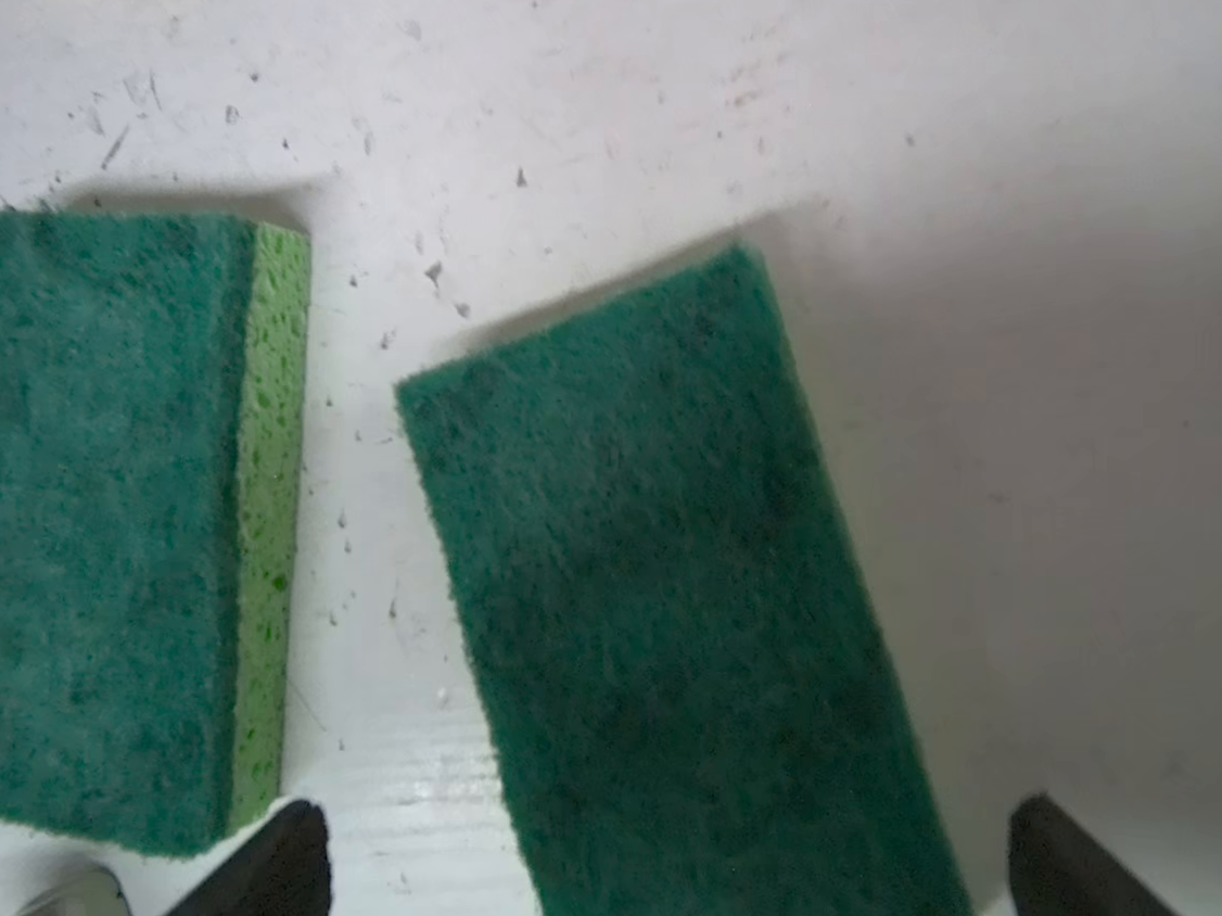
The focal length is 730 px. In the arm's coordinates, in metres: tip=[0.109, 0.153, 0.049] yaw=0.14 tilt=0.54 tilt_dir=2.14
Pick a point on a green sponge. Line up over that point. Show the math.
Green sponge: at (691, 669)
Spot straight below the gripper: (696, 763)
Gap right in the picture ~ 0.000 m
Gap up in the picture ~ 0.013 m
Picture right, in the arm's axes = (cos(yaw), sin(yaw)) = (cos(0.14), sin(0.14)) = (0.990, 0.140)
Picture up, in the arm's axes = (-sin(yaw), cos(yaw)) = (-0.140, 0.990)
Move = gap right * picture right + gap up * picture up = 0.000 * (0.990, 0.140) + 0.013 * (-0.140, 0.990) = (-0.002, 0.013) m
Target = tip + move = (0.109, 0.153) + (-0.002, 0.013) = (0.107, 0.166) m
Length of the move = sqrt((-0.002)**2 + 0.013**2) = 0.013 m
Lined up before the move (within 0.02 m)? 0.013 < 0.02, so yes
